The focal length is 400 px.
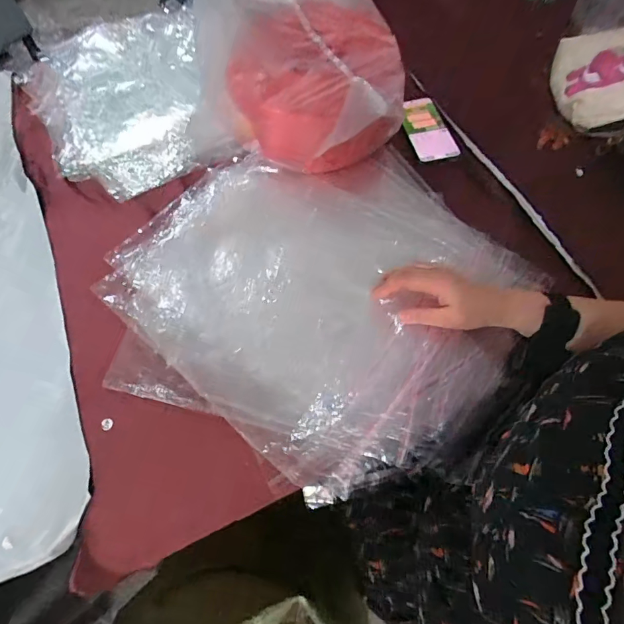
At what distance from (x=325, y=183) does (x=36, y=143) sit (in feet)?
1.853

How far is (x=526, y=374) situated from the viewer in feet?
1.552

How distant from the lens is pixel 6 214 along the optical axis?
2.181 feet

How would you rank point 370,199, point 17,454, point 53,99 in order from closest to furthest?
point 17,454 < point 370,199 < point 53,99

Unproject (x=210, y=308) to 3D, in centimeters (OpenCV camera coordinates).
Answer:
(-13.4, -0.5, 52.2)

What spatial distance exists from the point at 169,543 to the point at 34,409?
247 mm

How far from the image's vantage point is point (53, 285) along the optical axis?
586 mm

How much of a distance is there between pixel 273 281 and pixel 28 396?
343 mm

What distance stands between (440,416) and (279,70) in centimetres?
59.7

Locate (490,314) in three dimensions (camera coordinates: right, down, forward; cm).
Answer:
(21.9, 0.4, 48.4)

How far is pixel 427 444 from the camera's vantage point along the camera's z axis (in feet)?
1.484

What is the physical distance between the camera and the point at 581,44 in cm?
72.2

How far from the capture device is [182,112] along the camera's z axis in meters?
0.737

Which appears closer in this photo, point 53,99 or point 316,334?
point 316,334

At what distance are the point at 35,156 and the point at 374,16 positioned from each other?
679 mm

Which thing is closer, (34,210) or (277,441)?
(277,441)

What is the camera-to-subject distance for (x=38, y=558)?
0.429 meters

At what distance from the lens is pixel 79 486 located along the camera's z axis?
1.533 feet

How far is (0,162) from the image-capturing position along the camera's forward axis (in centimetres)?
72.7

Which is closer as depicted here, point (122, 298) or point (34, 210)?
point (122, 298)

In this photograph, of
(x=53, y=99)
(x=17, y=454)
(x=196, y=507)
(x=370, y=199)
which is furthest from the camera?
(x=53, y=99)

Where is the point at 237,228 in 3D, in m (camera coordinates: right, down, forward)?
(-0.111, -0.123, 0.587)

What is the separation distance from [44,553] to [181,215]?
446mm
